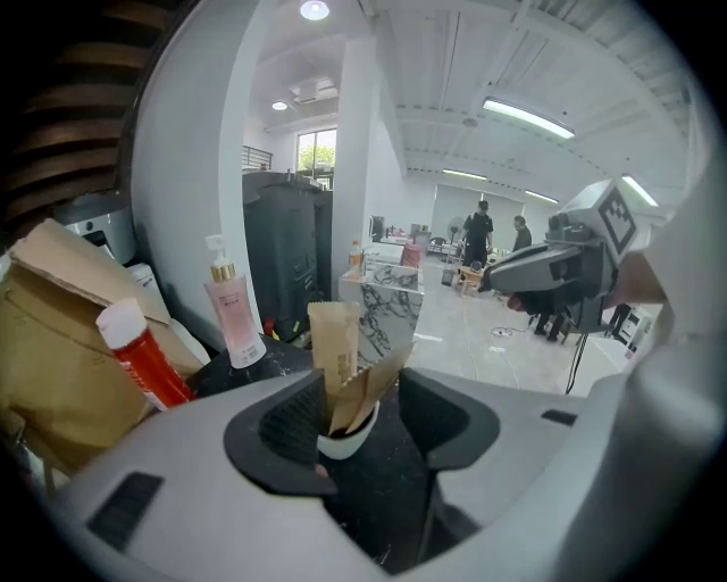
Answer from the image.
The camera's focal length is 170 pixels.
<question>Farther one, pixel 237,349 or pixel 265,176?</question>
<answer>pixel 265,176</answer>
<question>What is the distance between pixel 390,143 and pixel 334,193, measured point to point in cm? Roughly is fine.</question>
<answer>323 cm</answer>
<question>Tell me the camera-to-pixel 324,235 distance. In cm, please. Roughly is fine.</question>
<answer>132 cm</answer>
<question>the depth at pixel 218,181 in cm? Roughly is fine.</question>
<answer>38 cm</answer>
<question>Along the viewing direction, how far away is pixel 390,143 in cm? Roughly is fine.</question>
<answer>307 cm</answer>
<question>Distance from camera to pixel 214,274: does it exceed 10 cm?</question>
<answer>yes</answer>
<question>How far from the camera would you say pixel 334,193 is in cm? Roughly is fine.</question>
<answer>115 cm</answer>
